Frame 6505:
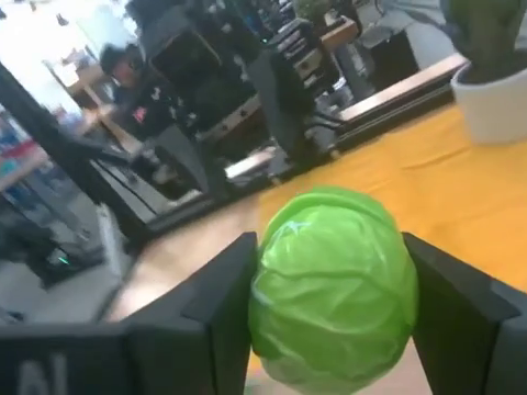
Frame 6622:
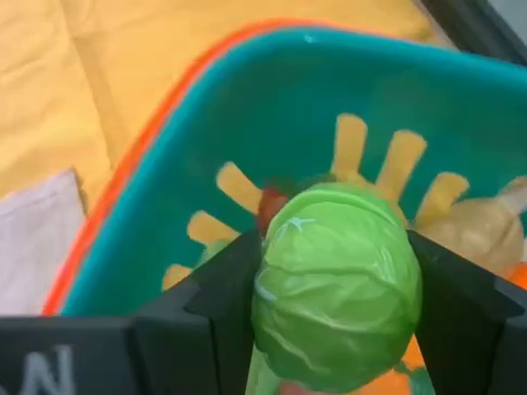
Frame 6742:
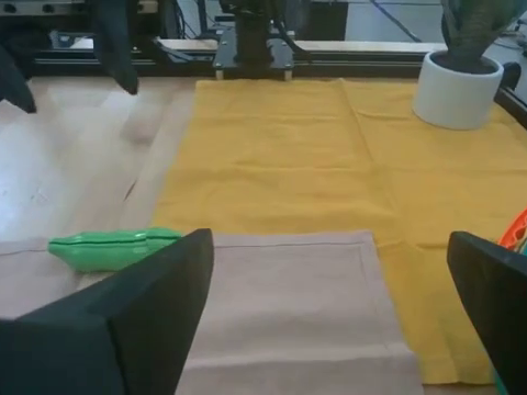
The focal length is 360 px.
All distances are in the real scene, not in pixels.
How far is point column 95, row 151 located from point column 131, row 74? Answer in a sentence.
The distance separating point column 95, row 151 and point column 131, row 74 is roughly 0.212 m.
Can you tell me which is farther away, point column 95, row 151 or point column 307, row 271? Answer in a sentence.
Of the two, point column 95, row 151 and point column 307, row 271, the farther is point column 95, row 151.
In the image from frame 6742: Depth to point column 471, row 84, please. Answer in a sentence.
Point column 471, row 84 lies at roughly 0.406 m from the camera.
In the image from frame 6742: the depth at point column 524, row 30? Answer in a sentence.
From where the picture was taken, point column 524, row 30 is about 3.258 m away.
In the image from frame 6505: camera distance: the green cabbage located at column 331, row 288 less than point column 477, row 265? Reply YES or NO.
YES.
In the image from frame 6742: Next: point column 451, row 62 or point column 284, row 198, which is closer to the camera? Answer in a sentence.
Comparing point column 451, row 62 and point column 284, row 198, the smaller distance from the camera belongs to point column 284, row 198.
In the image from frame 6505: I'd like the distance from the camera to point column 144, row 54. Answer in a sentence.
Looking through the camera, point column 144, row 54 is about 0.272 m away.
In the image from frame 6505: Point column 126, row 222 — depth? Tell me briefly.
Point column 126, row 222 is at a depth of 0.689 m.
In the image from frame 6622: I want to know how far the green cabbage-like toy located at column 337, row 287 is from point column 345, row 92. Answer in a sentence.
From the green cabbage-like toy located at column 337, row 287 to point column 345, row 92 it is 0.093 m.
